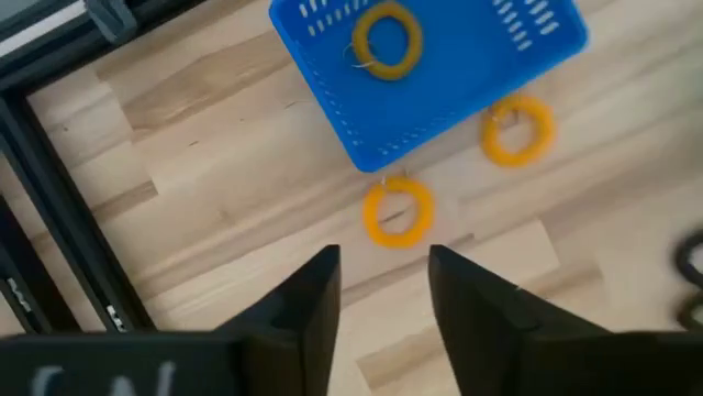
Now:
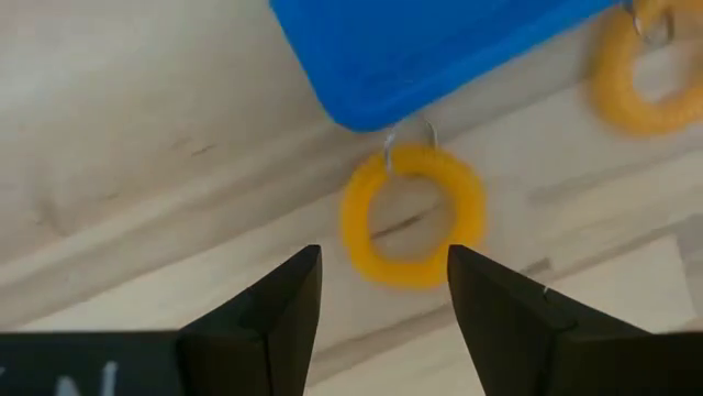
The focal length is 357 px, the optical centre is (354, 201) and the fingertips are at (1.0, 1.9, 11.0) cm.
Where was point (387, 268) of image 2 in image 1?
[386, 238]
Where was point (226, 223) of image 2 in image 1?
[309, 217]
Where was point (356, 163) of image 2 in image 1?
[370, 186]
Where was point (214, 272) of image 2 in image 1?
[304, 241]
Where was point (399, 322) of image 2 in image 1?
[394, 269]
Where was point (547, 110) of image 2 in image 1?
[462, 157]
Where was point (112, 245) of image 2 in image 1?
[255, 229]
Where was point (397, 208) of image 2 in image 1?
[391, 207]
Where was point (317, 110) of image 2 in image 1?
[350, 163]
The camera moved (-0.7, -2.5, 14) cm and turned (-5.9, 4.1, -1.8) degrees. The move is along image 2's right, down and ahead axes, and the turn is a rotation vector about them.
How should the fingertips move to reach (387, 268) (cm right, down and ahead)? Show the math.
In image 1: (386, 238)
Lens distortion: small
Corrected for the turn = (386, 238) rotated by (5.9, -4.1, 1.8) degrees = (360, 202)
Disparity in y = 202 - 268 = -66 px
Pixels from centre = 202 - 201 = 1 px
Depth = (focal length * move down - pixels from centre * move ahead) / disparity = (357 * (-2.5) - 1 * 14) / (-66) = (-892.5 - 14) / (-66) = -906.5 / (-66) = 13.7 cm
Right of the camera = (x - centre x) * depth / focal length = (387 - 354) * 13.7 / 357 = 1.3 cm
Down from the camera = (y - centre y) * depth / focal length = (268 - 201) * 13.7 / 357 = 2.6 cm
Offset = (right, down, depth) - fingertips = (1.3, 2.6, 13.7) - (1.0, 1.9, 11.0) = (0.3, 0.7, 2.7) cm
Between the fingers? no
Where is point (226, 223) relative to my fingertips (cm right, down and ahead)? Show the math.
In image 1: (309, 217)
Lens distortion: small
Corrected for the turn = (309, 217) rotated by (5.9, -4.1, 1.8) degrees = (283, 178)
Disparity in x = 283 - 226 = 57 px
Pixels from centre = 283 - 354 = -71 px
Depth = (focal length * move right - pixels from centre * move ahead) / disparity = (357 * (-0.7) - (-71) * 14) / 57 = (-249.9 - (-994)) / 57 = 744.1 / 57 = 13.1 cm
Right of the camera = (x - centre x) * depth / focal length = (226 - 354) * 13.1 / 357 = -4.7 cm
Down from the camera = (y - centre y) * depth / focal length = (223 - 201) * 13.1 / 357 = 0.8 cm
Offset = (right, down, depth) - fingertips = (-4.7, 0.8, 13.1) - (1.0, 1.9, 11.0) = (-5.7, -1.1, 2.1) cm
Between the fingers? no
